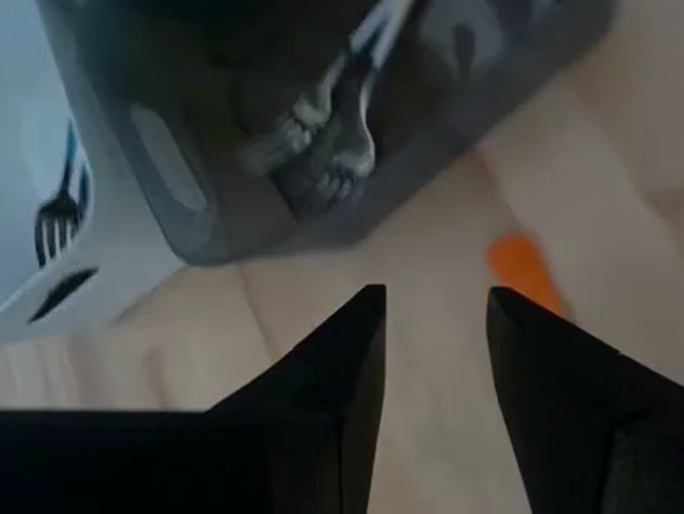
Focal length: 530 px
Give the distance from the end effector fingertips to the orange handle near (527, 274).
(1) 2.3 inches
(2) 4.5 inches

(2)

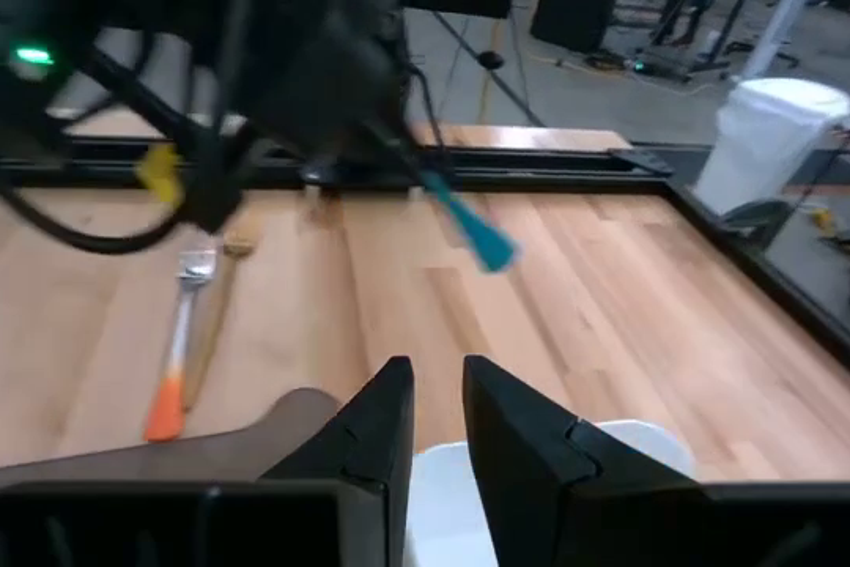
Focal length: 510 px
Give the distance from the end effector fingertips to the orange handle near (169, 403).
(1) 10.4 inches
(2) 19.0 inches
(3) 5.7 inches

(1)

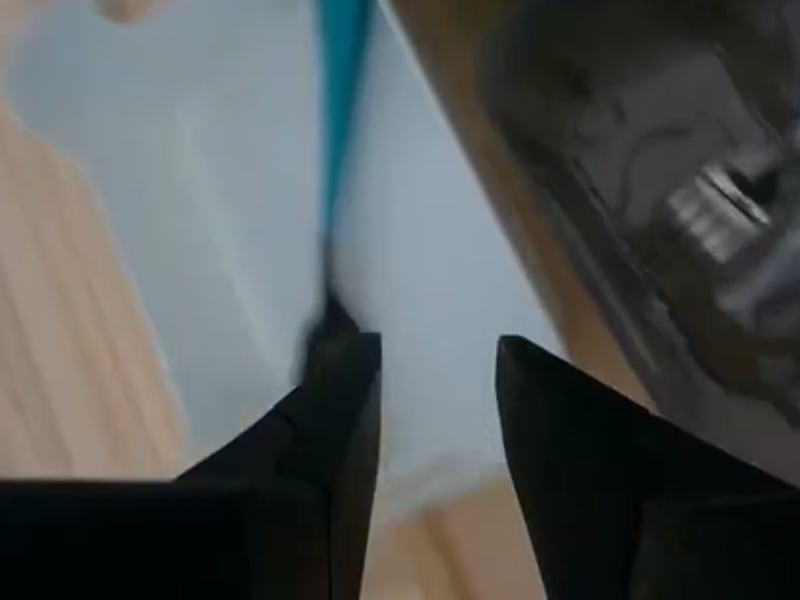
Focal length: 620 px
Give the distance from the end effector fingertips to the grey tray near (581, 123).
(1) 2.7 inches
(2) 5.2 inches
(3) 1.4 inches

(2)

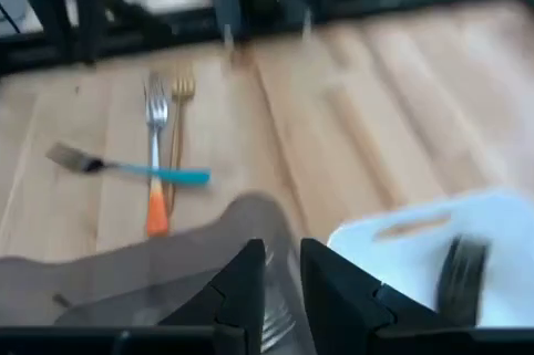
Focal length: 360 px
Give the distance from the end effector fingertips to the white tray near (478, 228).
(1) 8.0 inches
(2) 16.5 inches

(1)

